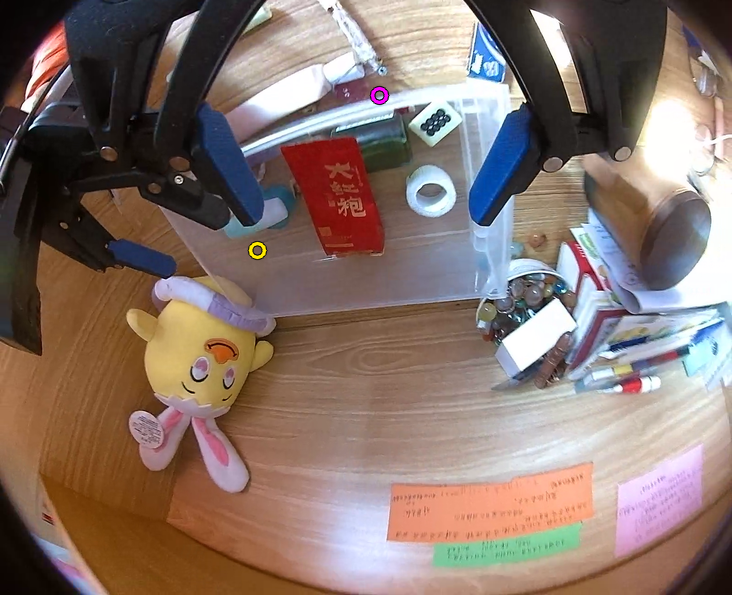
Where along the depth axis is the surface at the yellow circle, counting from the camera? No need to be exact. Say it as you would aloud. three hundred four millimetres
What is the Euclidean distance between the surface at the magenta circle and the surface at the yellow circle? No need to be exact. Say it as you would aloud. two hundred twelve millimetres
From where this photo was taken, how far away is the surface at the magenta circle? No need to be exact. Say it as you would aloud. one hundred seventy-three millimetres
